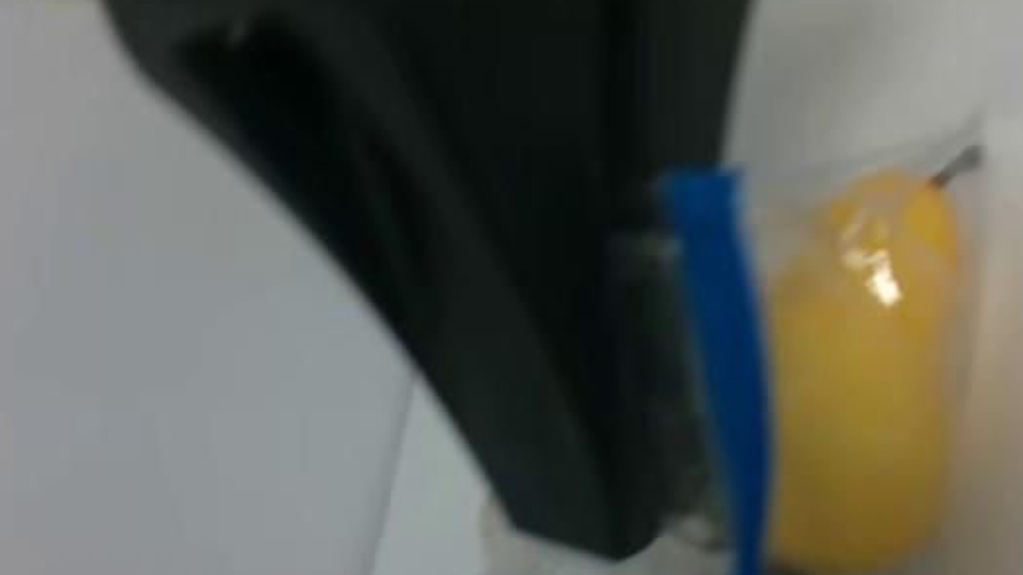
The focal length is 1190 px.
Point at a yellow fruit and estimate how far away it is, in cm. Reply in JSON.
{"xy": [862, 303], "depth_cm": 20.6}
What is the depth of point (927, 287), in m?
0.213
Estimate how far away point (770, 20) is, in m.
0.337
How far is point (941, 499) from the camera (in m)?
0.229
